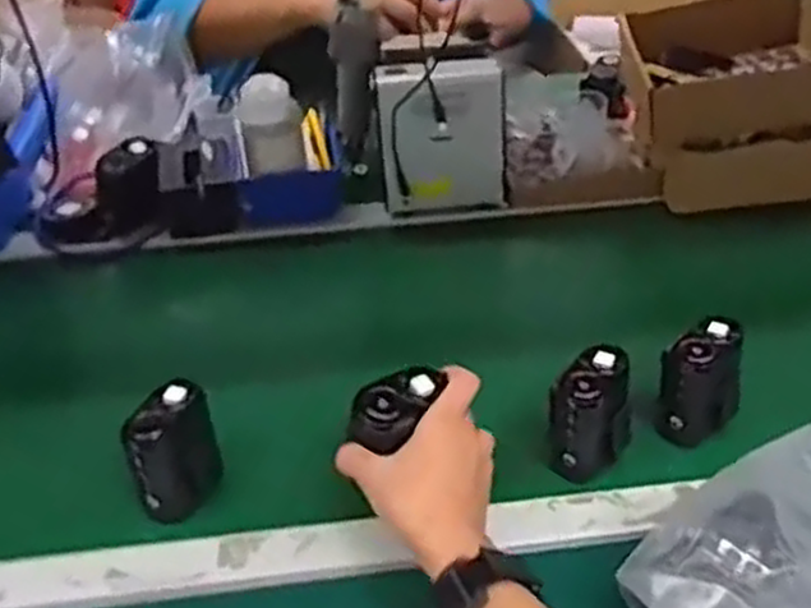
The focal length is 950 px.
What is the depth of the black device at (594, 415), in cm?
68.8
